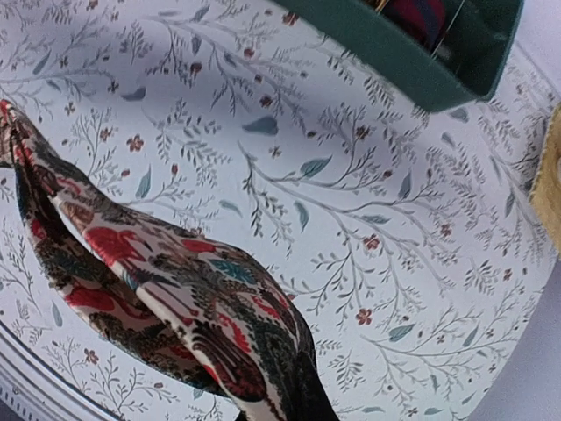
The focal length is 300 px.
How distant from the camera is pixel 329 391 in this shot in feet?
0.90

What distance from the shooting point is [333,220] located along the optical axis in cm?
27.4

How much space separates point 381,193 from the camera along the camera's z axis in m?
0.28

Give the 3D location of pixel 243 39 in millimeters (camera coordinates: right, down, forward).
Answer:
(-39, -169, 265)

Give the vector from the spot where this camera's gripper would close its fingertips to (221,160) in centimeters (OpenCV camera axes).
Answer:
(-5.6, -9.6, 17.0)

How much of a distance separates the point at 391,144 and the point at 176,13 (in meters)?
0.26

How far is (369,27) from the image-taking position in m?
0.21

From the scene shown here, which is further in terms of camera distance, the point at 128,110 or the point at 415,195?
the point at 415,195

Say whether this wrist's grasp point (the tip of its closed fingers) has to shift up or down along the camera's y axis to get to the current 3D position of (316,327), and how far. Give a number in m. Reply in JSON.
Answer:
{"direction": "down", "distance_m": 0.063}

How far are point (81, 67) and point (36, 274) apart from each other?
22.7 centimetres

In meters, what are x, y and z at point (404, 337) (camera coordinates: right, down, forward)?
(0.132, 0.138, 0.283)

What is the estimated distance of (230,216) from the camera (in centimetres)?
26.4

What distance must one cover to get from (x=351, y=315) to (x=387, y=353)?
0.216 feet

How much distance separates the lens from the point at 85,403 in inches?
9.54

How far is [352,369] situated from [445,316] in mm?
121

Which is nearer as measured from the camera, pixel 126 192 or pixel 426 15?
pixel 426 15

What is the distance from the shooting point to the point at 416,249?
284 millimetres

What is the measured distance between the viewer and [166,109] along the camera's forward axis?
257mm

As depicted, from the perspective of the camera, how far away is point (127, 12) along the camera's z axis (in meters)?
0.25

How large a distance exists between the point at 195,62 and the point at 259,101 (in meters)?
0.08

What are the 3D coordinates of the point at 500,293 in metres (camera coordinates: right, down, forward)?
(0.278, 0.108, 0.299)

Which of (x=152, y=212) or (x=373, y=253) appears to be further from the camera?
(x=373, y=253)

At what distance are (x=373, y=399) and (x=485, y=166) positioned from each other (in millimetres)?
299

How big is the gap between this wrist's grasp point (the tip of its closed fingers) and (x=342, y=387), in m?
0.24

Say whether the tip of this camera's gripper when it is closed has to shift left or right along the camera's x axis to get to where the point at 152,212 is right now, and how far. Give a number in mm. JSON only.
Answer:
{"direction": "left", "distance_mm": 119}
